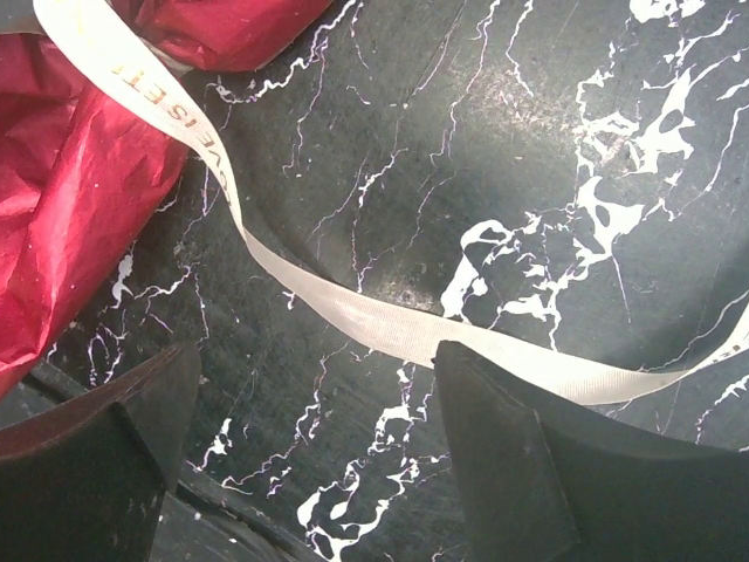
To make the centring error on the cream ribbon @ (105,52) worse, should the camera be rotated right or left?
right
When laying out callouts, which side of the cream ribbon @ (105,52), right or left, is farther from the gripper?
left
